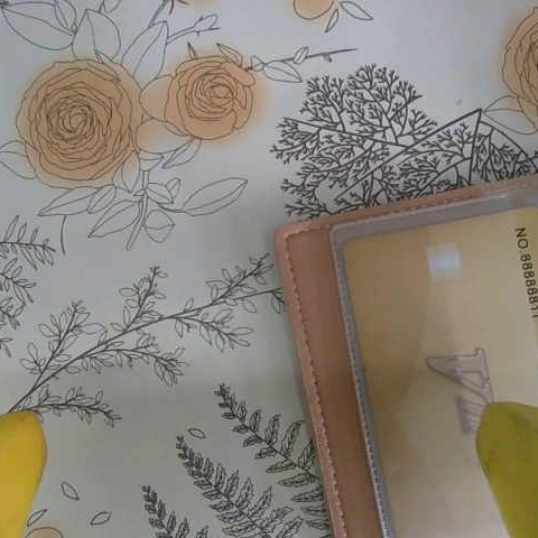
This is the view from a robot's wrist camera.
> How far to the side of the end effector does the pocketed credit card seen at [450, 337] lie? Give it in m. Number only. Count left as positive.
-0.051
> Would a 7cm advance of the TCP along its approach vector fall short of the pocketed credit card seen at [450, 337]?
No
